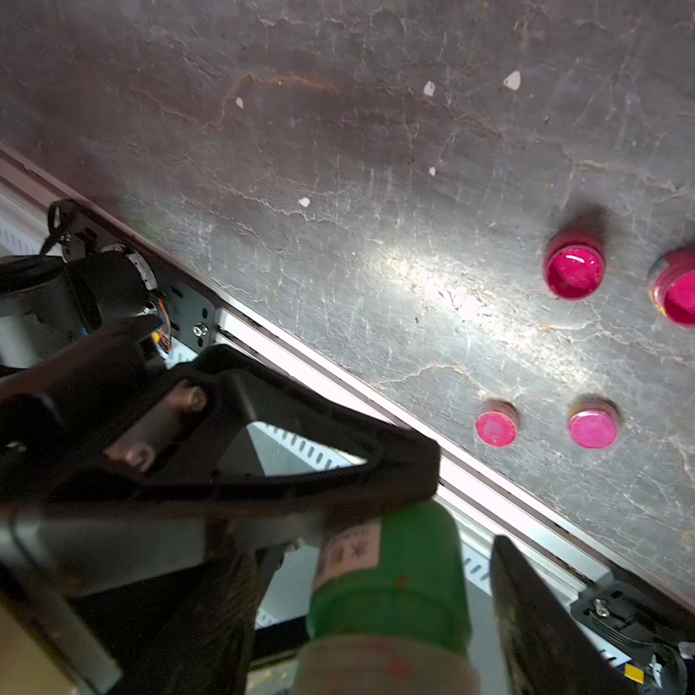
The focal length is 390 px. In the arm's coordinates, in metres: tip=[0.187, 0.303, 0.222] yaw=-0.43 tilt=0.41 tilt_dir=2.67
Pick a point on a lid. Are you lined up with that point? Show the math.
Lid: at (386, 668)
Spot straight below the gripper: (499, 289)
Error right in the picture ≈ 0.013 m (measured parallel to the ground, though from here the point appears left of the landing spot)
Error up in the picture ≈ 0.016 m (measured parallel to the ground, though from here the point appears below the landing spot)
Picture right, in the arm's axes = (cos(yaw), sin(yaw)) = (cos(-0.43), sin(-0.43)) = (0.909, -0.417)
Picture up, in the arm's axes = (-sin(yaw), cos(yaw)) = (0.417, 0.909)
Move = error right · picture right + error up · picture up = 0.013 · (0.909, -0.417) + 0.016 · (0.417, 0.909) = (0.018, 0.009) m
Target = tip + move = (0.187, 0.303) + (0.018, 0.009) = (0.205, 0.312) m
Distance to move = √(0.018² + 0.009²) = 0.02012 m
Lined up (within 0.02 m)? 0.02012 ≥ 0.02, so no
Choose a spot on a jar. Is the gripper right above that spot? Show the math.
Jar: at (391, 577)
Spot straight below the gripper: (499, 289)
Error right in the picture ≈ 0.009 m (measured parallel to the ground, though from here the point appears left of the landing spot)
Error up in the picture ≈ 0.019 m (measured parallel to the ground, though from here the point appears below the landing spot)
Picture right, in the arm's axes = (cos(yaw), sin(yaw)) = (cos(-0.43), sin(-0.43)) = (0.909, -0.417)
Picture up, in the arm's axes = (-sin(yaw), cos(yaw)) = (0.417, 0.909)
Move = error right · picture right + error up · picture up = 0.009 · (0.909, -0.417) + 0.019 · (0.417, 0.909) = (0.016, 0.014) m
Target = tip + move = (0.187, 0.303) + (0.016, 0.014) = (0.203, 0.317) m
Distance to move = √(0.016² + 0.014²) = 0.021 m
Lined up (within 0.02 m)? 0.021 ≥ 0.02, so no
